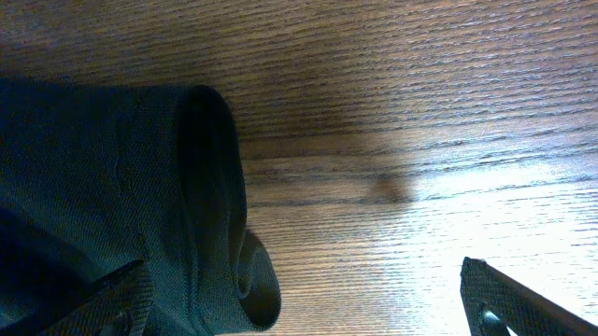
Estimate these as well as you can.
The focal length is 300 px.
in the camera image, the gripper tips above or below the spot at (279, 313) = above
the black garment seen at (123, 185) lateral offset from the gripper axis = left by 2.2 inches
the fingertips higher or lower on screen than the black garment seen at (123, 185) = lower
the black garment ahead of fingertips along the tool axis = 0.5 inches
